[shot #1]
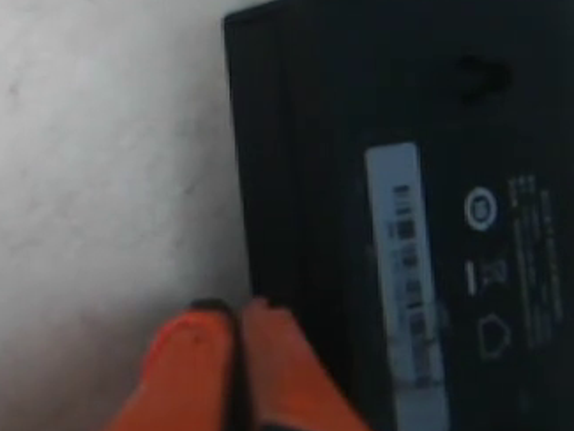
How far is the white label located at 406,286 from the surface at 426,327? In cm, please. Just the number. 0.7
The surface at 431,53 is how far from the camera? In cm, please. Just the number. 12.5
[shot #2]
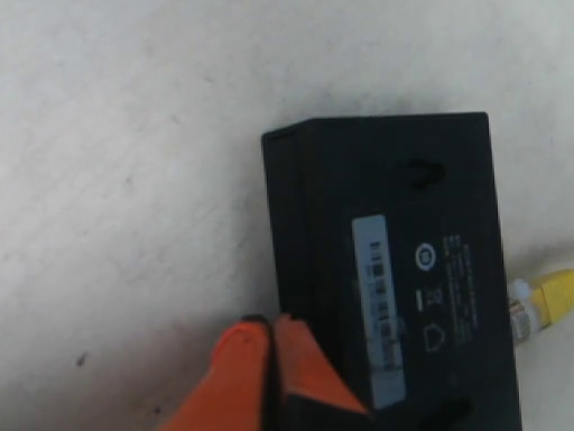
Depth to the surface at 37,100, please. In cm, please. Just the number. 10.7
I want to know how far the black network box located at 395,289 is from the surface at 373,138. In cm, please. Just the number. 3.3
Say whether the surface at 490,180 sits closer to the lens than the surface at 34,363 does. No.
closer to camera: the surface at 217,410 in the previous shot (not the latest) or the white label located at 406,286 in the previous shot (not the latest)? surface at 217,410 in the previous shot (not the latest)
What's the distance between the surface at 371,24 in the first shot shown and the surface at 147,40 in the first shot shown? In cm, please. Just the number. 3.3
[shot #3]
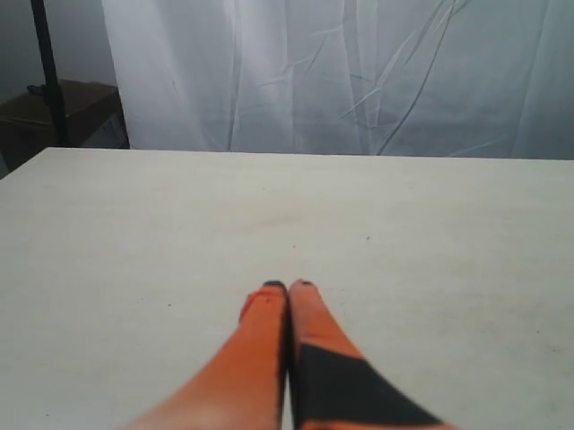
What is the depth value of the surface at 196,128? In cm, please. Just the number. 81.9
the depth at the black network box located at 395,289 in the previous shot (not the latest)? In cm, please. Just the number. 12.2
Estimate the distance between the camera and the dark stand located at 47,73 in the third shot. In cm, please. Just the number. 75.8
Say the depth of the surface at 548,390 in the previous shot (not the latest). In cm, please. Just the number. 19.6
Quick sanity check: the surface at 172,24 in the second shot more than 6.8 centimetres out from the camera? Yes.
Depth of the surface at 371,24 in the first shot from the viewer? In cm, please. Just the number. 11.9
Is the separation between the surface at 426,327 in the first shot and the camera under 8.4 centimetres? No.
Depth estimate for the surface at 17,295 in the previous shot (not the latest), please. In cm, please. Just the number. 10.4
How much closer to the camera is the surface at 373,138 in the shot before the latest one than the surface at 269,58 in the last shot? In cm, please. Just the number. 64.1
